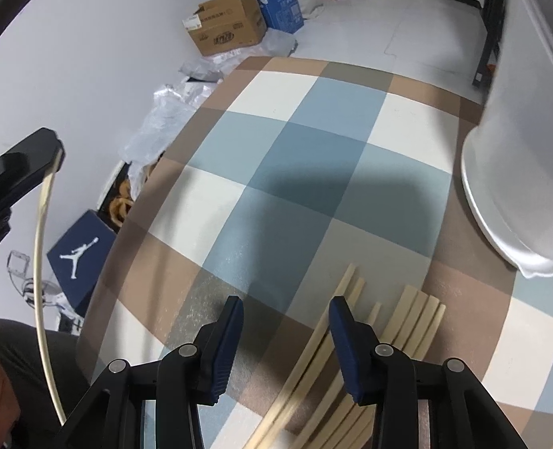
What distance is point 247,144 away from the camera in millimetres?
182

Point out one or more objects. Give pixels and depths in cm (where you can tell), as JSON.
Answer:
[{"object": "checked tablecloth", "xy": [290, 161], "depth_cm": 16.6}, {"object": "dark blue shoebox", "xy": [82, 257], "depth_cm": 58.3}, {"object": "chopstick", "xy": [37, 265]}]

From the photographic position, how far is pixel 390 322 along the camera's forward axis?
0.112m

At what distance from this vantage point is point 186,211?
0.175m

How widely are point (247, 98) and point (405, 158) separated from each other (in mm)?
146

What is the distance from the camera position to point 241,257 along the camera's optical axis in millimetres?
151

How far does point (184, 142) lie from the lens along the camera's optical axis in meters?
0.205

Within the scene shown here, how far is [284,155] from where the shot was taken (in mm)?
169

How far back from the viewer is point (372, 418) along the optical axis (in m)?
0.095

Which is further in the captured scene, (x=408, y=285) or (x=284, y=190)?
(x=284, y=190)

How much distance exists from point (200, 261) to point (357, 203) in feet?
0.352

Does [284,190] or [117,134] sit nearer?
[284,190]

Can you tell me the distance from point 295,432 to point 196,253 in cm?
13.0

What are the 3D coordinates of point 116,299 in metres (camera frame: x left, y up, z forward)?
(0.134, -0.060, 0.168)

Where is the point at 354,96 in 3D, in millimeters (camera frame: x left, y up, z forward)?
(-62, 106, 175)

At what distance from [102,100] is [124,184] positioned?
0.326m

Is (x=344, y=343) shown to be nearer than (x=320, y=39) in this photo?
Yes

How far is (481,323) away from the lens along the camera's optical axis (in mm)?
95
